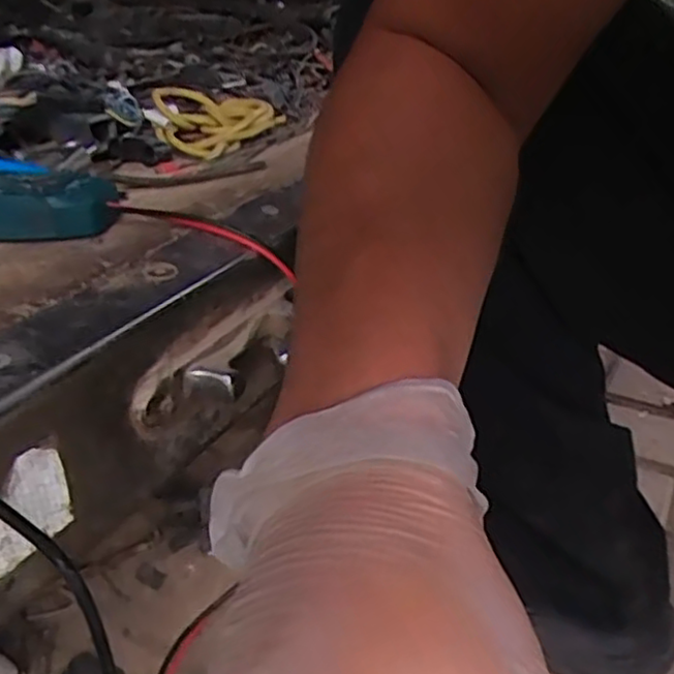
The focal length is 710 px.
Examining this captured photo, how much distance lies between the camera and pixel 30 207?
406 mm

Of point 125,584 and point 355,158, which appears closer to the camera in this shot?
point 355,158

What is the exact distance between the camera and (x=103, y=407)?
1.087 feet

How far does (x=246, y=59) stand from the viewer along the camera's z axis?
0.766 meters

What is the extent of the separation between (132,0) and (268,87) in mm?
302

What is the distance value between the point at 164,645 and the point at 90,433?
27.6 cm

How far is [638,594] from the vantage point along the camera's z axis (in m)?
0.457

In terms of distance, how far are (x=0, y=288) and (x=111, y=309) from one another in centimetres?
6.4

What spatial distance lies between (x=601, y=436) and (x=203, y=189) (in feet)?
1.018

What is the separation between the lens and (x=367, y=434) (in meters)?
0.158

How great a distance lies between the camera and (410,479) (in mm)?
151

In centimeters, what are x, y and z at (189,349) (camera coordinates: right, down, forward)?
(-7.8, 0.7, 37.7)

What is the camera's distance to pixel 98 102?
557mm

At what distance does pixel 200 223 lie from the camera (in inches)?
16.36

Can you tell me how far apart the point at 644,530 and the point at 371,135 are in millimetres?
347

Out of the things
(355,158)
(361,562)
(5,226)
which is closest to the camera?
(361,562)

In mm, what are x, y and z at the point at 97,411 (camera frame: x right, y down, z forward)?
(-110, 34, 328)

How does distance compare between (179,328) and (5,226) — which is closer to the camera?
(179,328)

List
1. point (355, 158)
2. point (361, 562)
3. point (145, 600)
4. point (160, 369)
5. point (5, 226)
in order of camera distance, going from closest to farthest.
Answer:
point (361, 562) < point (355, 158) < point (160, 369) < point (5, 226) < point (145, 600)

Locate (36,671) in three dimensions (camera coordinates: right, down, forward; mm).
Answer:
(-213, 237, 506)

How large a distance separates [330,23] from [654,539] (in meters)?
0.670

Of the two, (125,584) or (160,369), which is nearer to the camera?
(160,369)

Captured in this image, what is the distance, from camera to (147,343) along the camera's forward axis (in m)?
0.346
